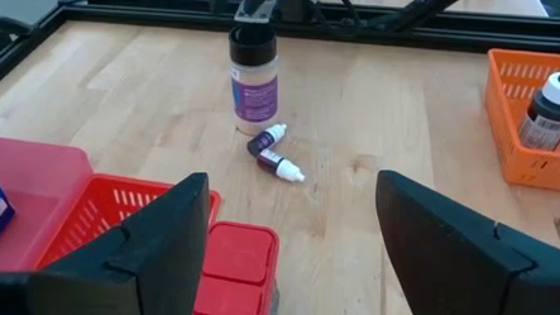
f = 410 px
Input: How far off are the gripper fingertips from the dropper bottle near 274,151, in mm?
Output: ~312 millimetres
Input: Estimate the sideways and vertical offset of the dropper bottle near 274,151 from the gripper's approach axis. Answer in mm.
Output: 12 millimetres to the right / 124 millimetres down
